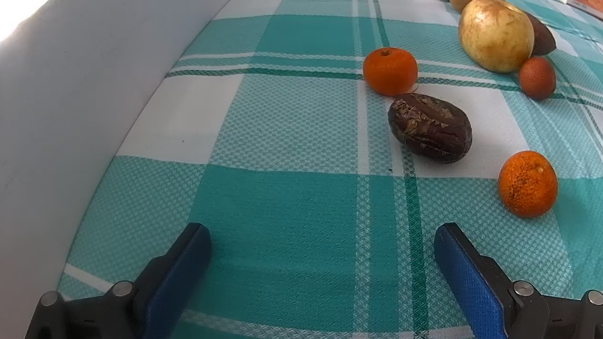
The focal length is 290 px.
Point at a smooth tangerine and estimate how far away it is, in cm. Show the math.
Pixel: (390, 71)
Edges: (362, 72), (418, 72)
Size in the image = 418 - 362 = 56 px
True size ≈ 3.3 cm
Depth = focal length · true size / size in the image = 290 · 3.3 / 56 = 17.1 cm
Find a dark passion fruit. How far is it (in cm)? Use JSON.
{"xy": [543, 37], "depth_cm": 19.3}
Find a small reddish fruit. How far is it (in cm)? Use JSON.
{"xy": [536, 77], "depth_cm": 16.0}
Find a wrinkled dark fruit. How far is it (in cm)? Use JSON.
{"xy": [430, 128], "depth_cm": 12.6}
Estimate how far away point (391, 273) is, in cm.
10.4
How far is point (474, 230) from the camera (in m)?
0.113
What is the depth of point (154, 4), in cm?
16.6
